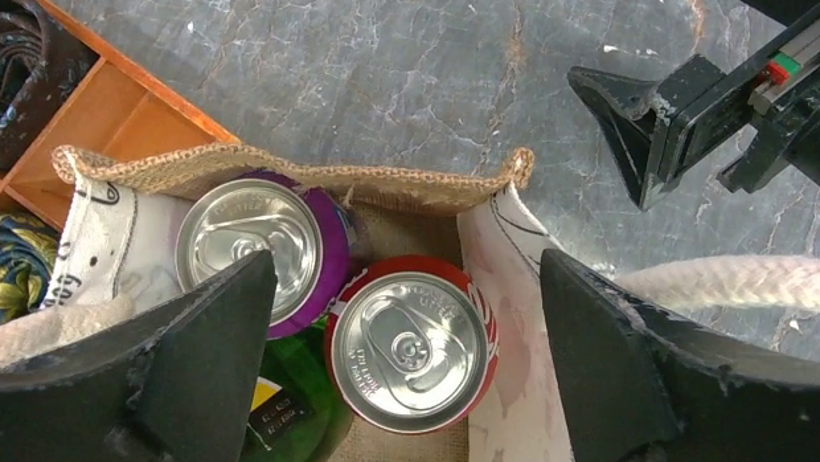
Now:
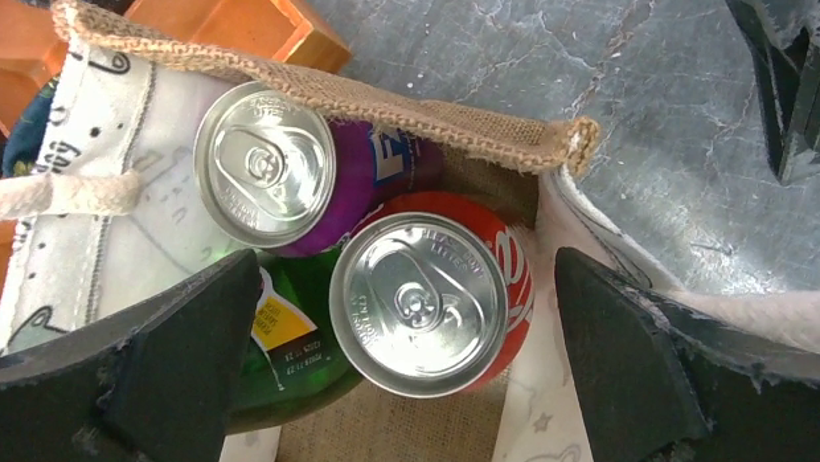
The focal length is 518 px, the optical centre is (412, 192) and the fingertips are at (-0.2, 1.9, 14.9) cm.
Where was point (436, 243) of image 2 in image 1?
[422, 296]
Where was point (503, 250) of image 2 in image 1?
[474, 297]
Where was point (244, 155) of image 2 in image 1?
[228, 249]
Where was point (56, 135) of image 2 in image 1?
[63, 269]
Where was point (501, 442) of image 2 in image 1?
out of view
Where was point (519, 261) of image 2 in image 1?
[486, 305]
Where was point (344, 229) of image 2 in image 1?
[329, 299]
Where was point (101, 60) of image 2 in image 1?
[99, 194]
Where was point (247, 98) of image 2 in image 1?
[222, 198]
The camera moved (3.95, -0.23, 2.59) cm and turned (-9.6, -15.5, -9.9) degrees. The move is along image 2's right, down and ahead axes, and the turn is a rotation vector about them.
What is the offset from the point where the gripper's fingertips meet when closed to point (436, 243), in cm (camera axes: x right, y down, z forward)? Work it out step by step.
In image 1: (422, 296)
Lens distortion: small
With the camera's turn undone = (422, 296) rotated by (9.6, 15.5, 9.9) degrees = (553, 223)
Parallax in x = 553 - 436 = 117 px
Pixels from centre = 553 - 412 = 141 px
Depth = (focal length * move right - pixels from centre * move ahead) / parallax = (518 * 3.95 - 141 * 2.59) / 117 = (2046.1 - 365.19) / 117 = 1680.91 / 117 = 14.4 cm
Right of the camera = (x - centre x) * depth / focal length = (436 - 412) * 14.4 / 518 = 0.7 cm
Down from the camera = (y - centre y) * depth / focal length = (243 - 192) * 14.4 / 518 = 1.4 cm
From the fingertips = (right, down, depth) - fingertips = (0.7, 1.4, 14.4) - (-0.2, 1.9, 14.9) = (0.9, -0.5, -0.5) cm
Would closing now pinch that exact spot? yes
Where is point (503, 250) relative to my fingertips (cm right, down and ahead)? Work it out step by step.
In image 1: (474, 297)
Lens distortion: small
With the camera's turn undone = (474, 297) rotated by (9.6, 15.5, 9.9) degrees = (608, 235)
Parallax in x = 608 - 503 = 105 px
Pixels from centre = 608 - 412 = 196 px
Depth = (focal length * move right - pixels from centre * move ahead) / parallax = (518 * 3.95 - 196 * 2.59) / 105 = (2046.1 - 507.64) / 105 = 1538.46 / 105 = 14.7 cm
Right of the camera = (x - centre x) * depth / focal length = (503 - 412) * 14.7 / 518 = 2.6 cm
Down from the camera = (y - centre y) * depth / focal length = (250 - 192) * 14.7 / 518 = 1.6 cm
From the fingertips = (right, down, depth) - fingertips = (2.6, 1.6, 14.7) - (-0.2, 1.9, 14.9) = (2.8, -0.3, -0.2) cm
Would closing now pinch that exact spot? maybe
